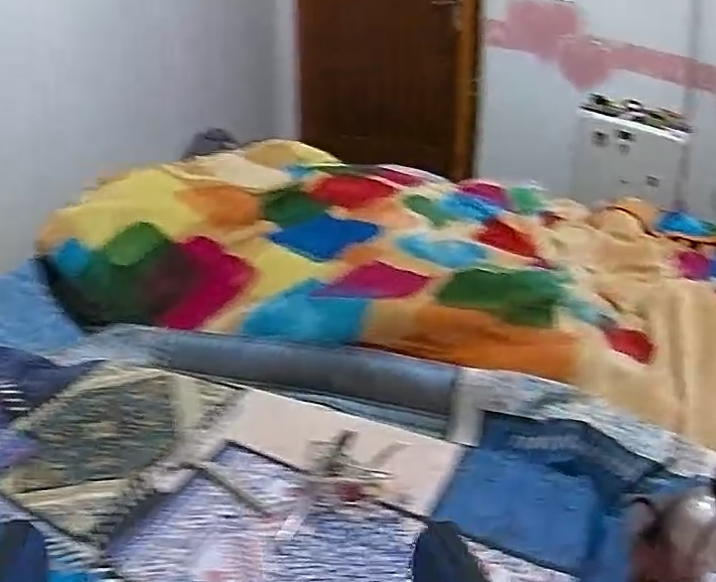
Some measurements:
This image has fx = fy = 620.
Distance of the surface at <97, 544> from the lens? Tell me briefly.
The distance from the camera to the surface at <97, 544> is 40.5 centimetres.
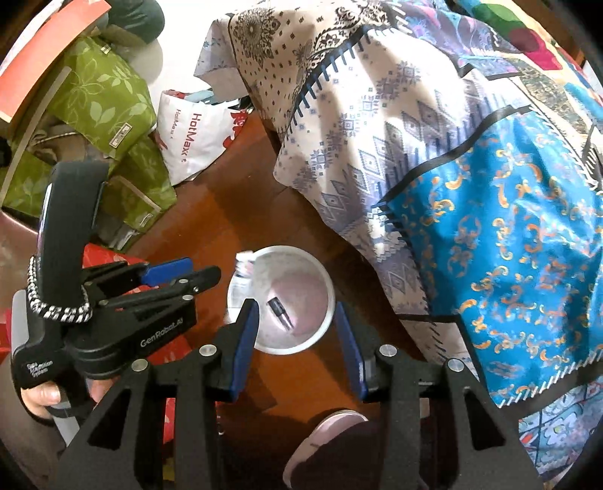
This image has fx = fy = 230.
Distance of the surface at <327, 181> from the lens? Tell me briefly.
The distance from the camera to the surface at <327, 181> is 20.5 centimetres.
